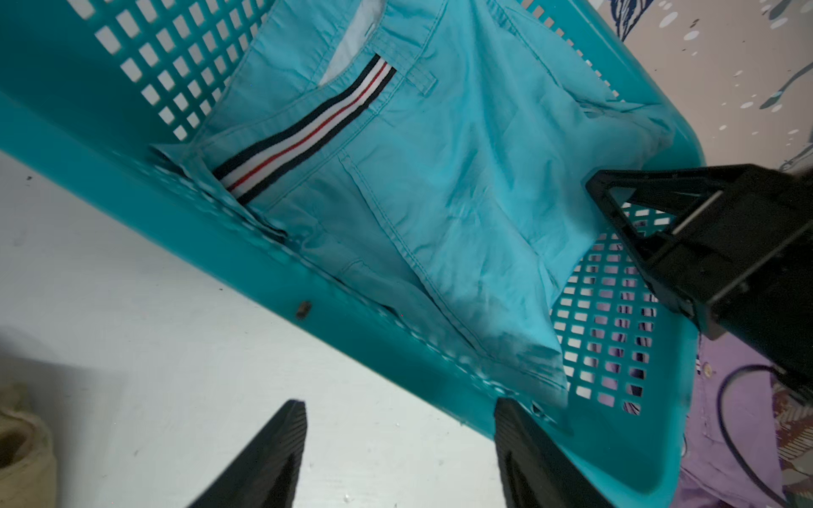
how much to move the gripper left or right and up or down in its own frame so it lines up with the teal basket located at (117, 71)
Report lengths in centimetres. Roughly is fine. Go 12 cm to the left and 10 cm up.
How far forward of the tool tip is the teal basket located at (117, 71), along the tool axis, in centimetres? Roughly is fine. 8 cm along the approach axis.
